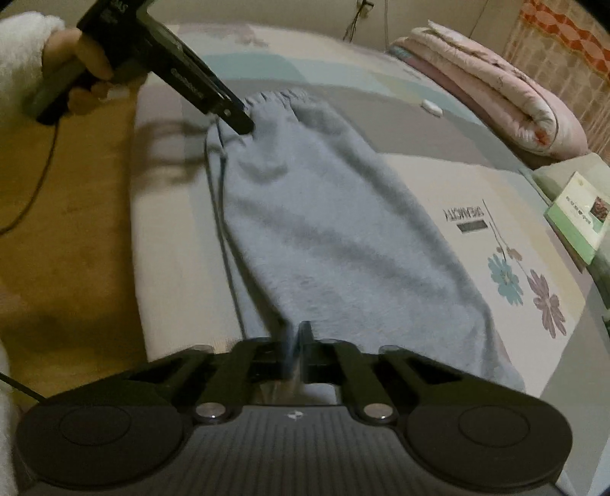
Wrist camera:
Prompt: Compute the depth of the folded pink quilt at 496,95 in camera coordinates. [inches]
Response: approximately 26.5 inches

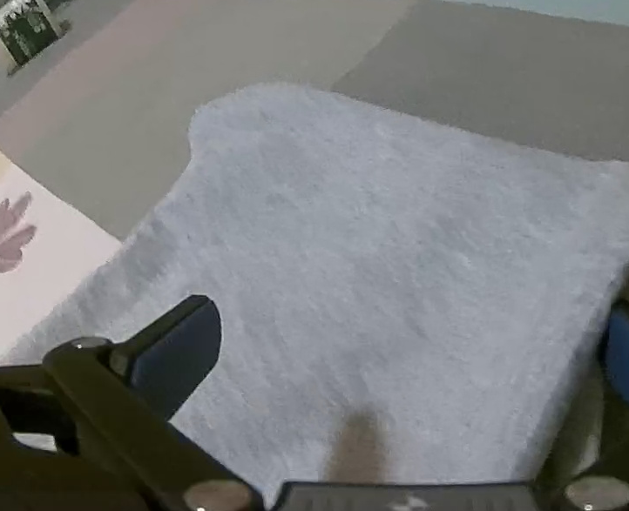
Prompt: Compute the depth of pixel 80,57 in camera coordinates. [inches]
Response: approximately 23.4 inches

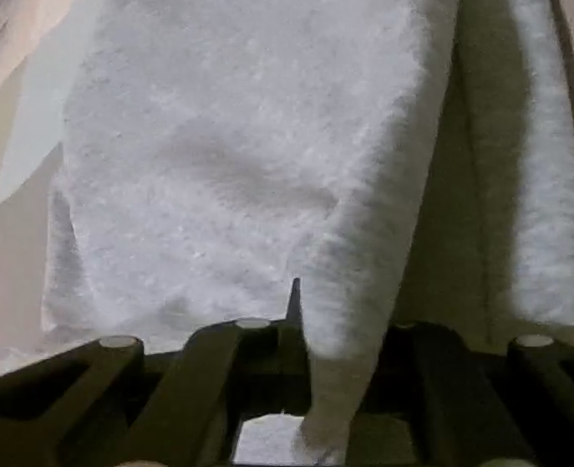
Prompt: Compute the depth of pixel 340,379 in camera coordinates. [inches]
Response: approximately 4.1 inches

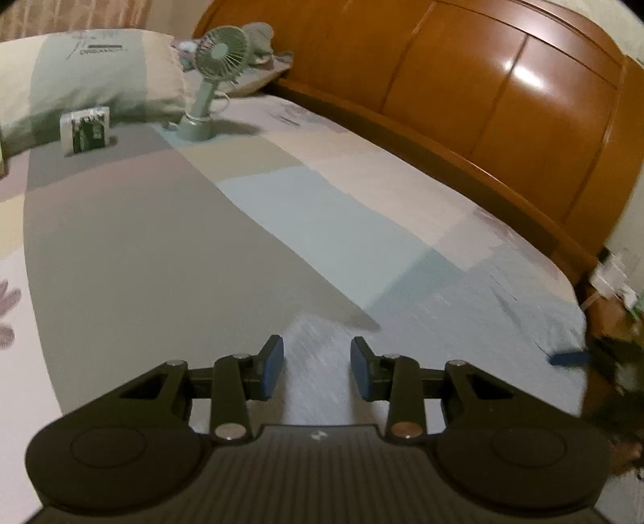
Prompt: Compute the depth of the glossy wooden headboard at 503,101 in camera coordinates. [inches]
Response: approximately 19.0 inches

